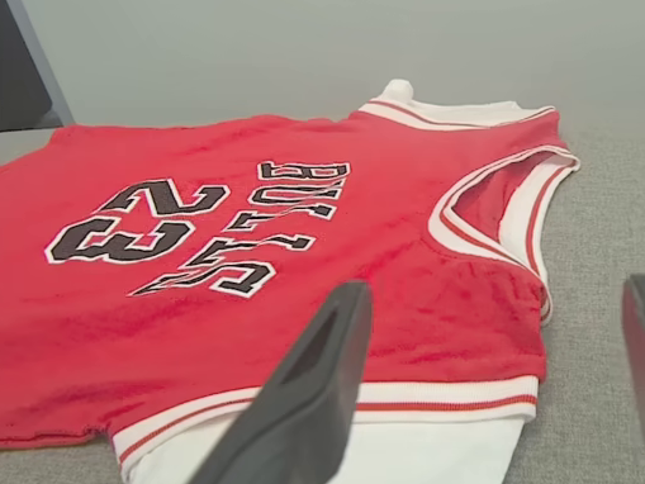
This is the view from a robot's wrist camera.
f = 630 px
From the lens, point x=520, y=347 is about 238 mm away.
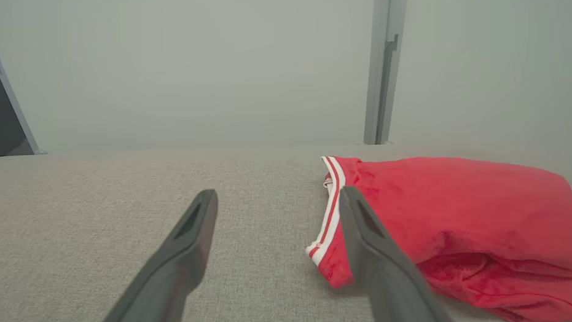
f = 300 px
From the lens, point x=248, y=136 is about 788 mm away.
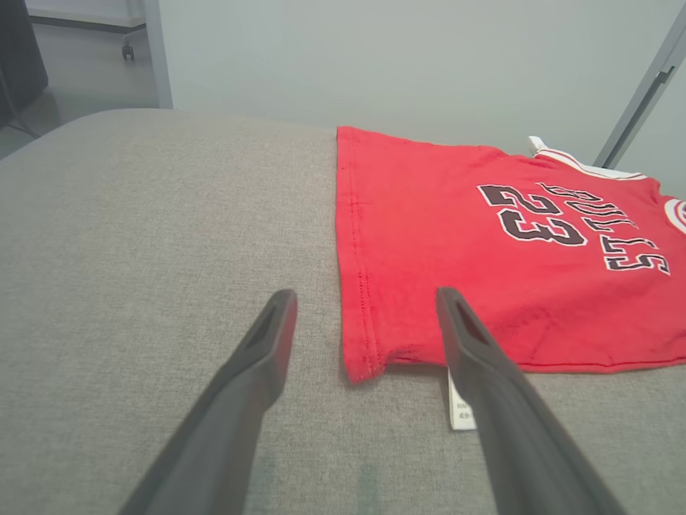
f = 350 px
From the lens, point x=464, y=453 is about 172 mm away.
